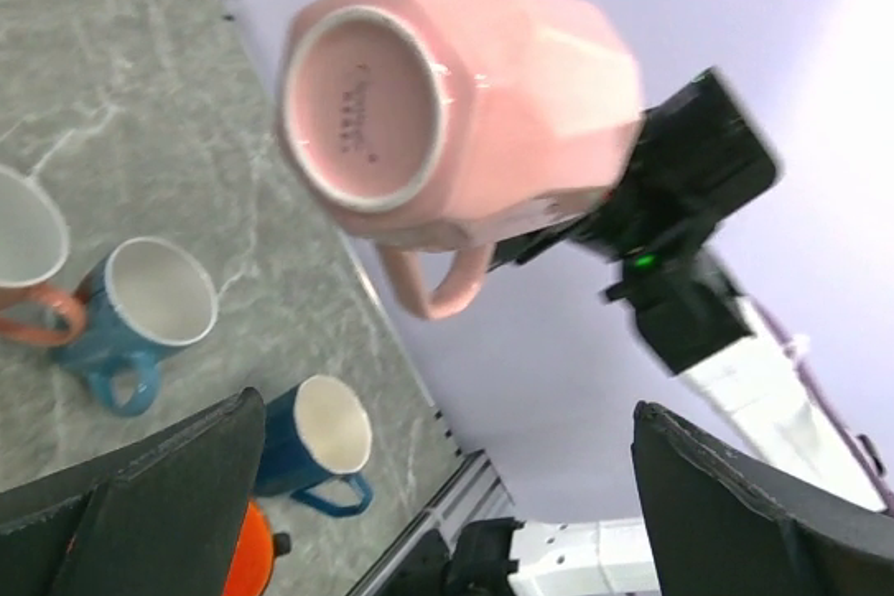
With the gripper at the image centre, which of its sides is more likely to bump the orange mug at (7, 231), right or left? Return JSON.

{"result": "left"}

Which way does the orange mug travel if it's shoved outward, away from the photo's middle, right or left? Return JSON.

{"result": "left"}

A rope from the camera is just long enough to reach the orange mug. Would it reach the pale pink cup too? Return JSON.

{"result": "yes"}

